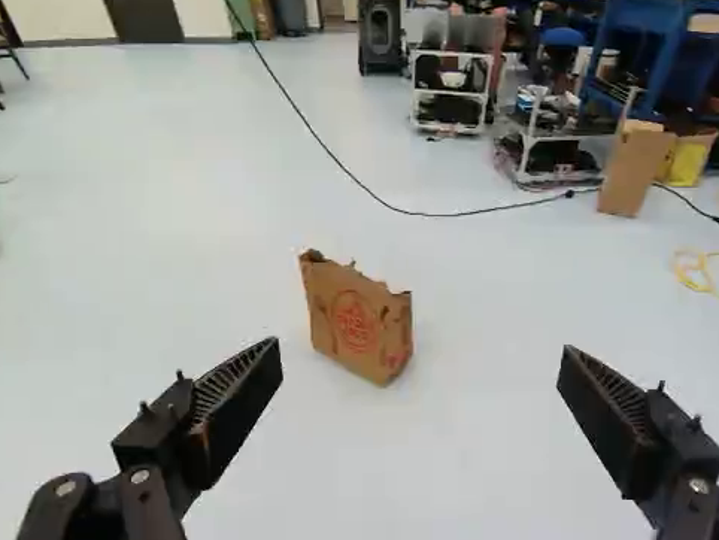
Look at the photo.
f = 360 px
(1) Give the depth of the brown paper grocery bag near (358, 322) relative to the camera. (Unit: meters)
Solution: 1.13 m
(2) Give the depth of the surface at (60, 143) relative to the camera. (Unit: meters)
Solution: 2.96 m
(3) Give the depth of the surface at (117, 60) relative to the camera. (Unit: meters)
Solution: 5.34 m
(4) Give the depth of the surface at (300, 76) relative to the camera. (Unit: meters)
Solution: 4.27 m
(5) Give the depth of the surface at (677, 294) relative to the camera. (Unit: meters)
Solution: 1.26 m
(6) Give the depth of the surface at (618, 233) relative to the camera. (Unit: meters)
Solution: 1.59 m
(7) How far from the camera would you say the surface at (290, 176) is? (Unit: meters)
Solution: 2.32 m
